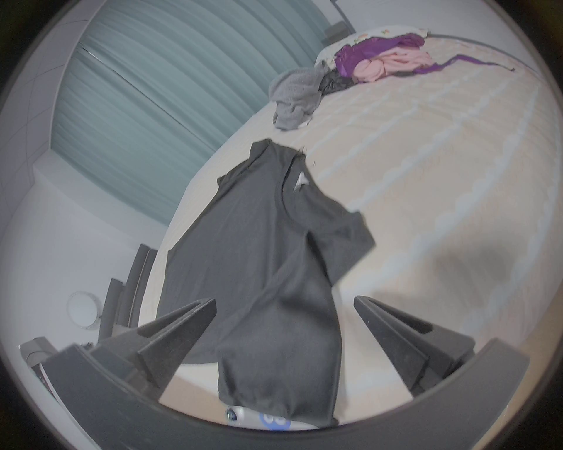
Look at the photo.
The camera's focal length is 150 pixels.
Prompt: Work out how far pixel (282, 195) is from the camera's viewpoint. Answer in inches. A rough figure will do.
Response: 9 in

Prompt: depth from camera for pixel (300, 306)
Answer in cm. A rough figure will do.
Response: 13 cm

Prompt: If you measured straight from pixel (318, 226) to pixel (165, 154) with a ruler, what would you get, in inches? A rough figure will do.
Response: 79 in

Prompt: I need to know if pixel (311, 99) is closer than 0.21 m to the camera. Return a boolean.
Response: false

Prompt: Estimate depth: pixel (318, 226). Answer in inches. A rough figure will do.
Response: 7 in

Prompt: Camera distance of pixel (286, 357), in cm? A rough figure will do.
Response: 11 cm

